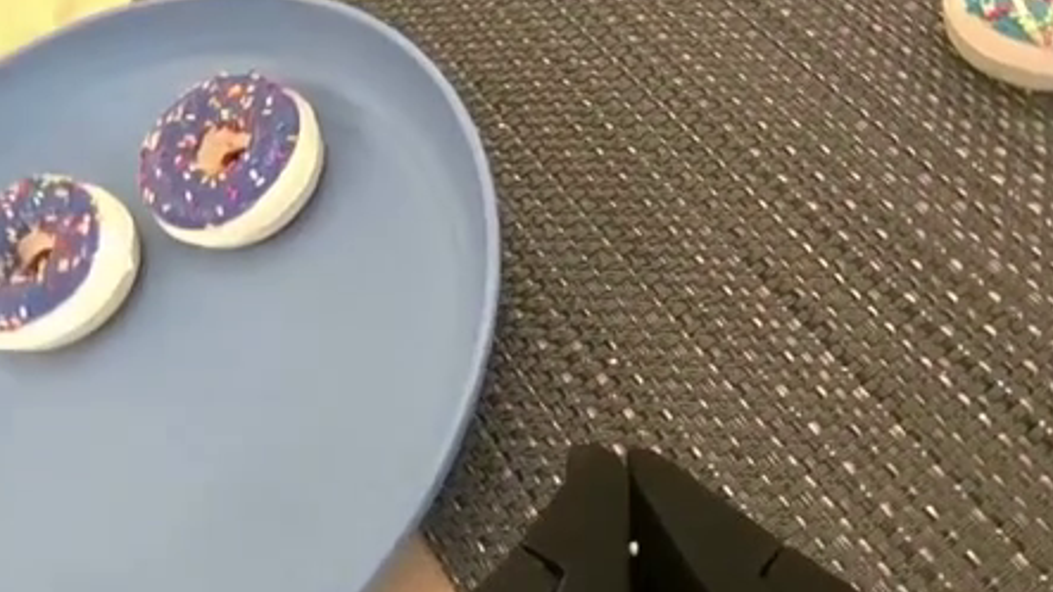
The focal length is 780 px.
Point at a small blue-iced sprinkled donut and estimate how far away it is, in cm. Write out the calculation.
Position in the image: (231, 150)
Opposite edges: (165, 229), (297, 96)
Apparent size = √((297 - 165)² + (229 - 96)²) = 187 px
Actual size ≈ 4.7 cm
Distance from the camera = focal length · actual size / apparent size = 780 · 4.7 / 187 = 19.6 cm
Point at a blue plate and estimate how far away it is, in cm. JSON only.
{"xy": [148, 486], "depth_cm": 17.5}
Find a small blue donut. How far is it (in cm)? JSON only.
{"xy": [1, 296], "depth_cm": 19.1}
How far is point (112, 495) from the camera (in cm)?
17.6
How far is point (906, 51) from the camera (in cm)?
19.4
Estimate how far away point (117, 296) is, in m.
0.20
